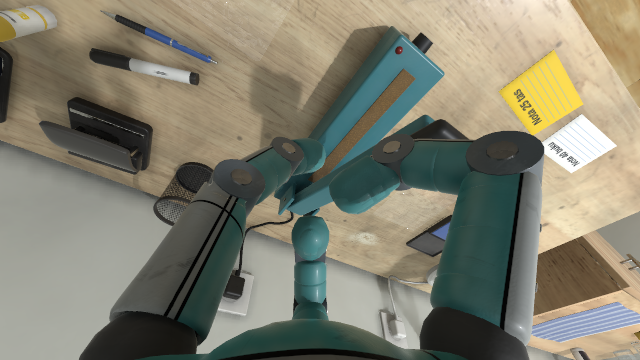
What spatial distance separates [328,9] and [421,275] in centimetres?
77.1

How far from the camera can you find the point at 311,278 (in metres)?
0.127

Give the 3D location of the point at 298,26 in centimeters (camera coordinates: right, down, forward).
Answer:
(-2.8, -20.1, 32.1)

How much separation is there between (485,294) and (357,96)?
306mm

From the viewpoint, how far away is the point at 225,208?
7.0 centimetres

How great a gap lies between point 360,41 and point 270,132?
20.0 cm

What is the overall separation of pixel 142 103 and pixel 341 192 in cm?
43.7

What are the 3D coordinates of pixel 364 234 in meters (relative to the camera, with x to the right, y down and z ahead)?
(0.115, 0.140, 0.631)

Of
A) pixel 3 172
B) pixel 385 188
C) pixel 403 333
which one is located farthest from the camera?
pixel 403 333

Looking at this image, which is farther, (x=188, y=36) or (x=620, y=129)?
(x=620, y=129)

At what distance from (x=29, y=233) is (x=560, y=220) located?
3.513ft

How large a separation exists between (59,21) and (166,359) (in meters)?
0.477

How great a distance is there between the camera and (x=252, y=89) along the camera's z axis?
0.377 m

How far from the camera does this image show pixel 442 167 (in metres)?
0.077

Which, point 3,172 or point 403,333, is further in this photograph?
point 403,333

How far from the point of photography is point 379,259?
0.716 metres

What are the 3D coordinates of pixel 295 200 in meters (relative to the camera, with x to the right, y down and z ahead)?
(-0.041, 0.034, 0.408)

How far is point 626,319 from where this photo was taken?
82.9cm

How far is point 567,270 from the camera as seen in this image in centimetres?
78.4

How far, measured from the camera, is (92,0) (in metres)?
0.301

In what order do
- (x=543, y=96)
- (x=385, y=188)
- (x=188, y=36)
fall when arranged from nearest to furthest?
(x=385, y=188), (x=188, y=36), (x=543, y=96)

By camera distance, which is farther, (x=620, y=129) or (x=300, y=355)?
(x=620, y=129)

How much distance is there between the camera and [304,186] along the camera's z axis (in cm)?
43.3
